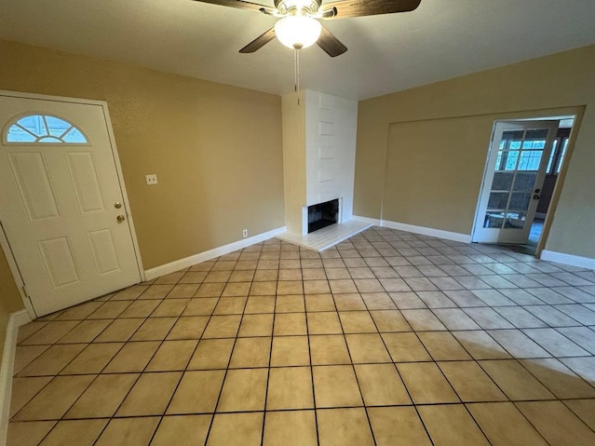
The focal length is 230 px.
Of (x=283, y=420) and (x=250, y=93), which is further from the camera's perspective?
(x=250, y=93)

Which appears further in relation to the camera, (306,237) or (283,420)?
(306,237)

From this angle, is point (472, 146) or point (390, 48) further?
point (472, 146)

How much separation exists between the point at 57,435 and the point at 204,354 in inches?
31.3

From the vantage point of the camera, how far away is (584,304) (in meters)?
2.22

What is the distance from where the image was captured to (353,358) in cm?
167

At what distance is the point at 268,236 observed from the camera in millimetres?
4109

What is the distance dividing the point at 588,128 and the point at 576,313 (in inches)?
83.4

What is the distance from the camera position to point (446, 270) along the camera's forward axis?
2903 millimetres

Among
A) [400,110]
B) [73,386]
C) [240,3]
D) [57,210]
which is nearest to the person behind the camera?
[240,3]

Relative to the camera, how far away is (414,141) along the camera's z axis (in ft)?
13.1

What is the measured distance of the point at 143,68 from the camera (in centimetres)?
246

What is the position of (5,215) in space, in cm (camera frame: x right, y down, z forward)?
(-251, -6, 195)

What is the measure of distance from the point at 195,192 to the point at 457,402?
3260 millimetres

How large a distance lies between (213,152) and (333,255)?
2.27 meters

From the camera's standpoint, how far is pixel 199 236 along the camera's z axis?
3.21 m

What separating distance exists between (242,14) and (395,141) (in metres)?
3.37

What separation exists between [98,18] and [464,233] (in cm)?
500

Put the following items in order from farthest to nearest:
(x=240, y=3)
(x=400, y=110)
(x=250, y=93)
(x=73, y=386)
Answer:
(x=400, y=110) → (x=250, y=93) → (x=73, y=386) → (x=240, y=3)

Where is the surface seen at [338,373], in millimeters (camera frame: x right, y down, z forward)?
(282, 1035, 1559)

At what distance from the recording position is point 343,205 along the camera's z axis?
15.8 ft

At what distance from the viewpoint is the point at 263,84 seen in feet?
10.4

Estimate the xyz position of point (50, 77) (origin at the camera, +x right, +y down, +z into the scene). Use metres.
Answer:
(-2.18, -1.28, 2.00)
